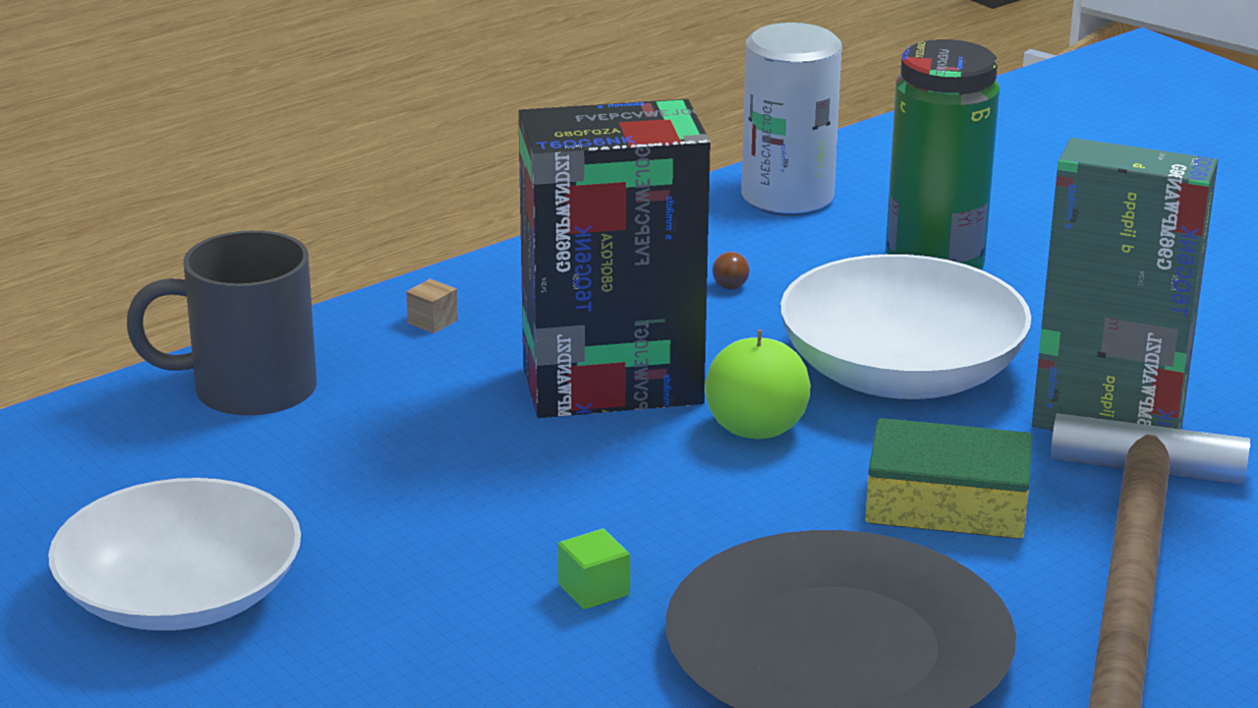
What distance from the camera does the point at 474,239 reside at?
3060mm

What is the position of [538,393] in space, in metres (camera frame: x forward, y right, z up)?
(1.429, -0.054, -0.024)

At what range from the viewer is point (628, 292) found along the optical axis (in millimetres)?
1407

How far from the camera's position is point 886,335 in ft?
4.996

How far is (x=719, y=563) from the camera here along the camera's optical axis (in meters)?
1.278

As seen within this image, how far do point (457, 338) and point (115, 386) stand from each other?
8.48 inches

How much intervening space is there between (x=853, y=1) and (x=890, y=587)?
264.5 centimetres

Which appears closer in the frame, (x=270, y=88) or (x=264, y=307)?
(x=264, y=307)

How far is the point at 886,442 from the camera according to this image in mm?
1343

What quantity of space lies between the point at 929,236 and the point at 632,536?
36.0 centimetres

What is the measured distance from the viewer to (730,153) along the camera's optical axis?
10.818 feet

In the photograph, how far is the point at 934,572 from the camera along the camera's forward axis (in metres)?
1.274

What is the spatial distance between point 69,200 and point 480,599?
202.4 centimetres

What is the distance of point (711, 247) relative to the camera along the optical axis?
5.387 ft

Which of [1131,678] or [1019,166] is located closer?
[1131,678]

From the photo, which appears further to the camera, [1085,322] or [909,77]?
[909,77]

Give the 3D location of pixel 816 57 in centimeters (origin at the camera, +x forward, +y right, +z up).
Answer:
(162.8, 12.7, 20.1)
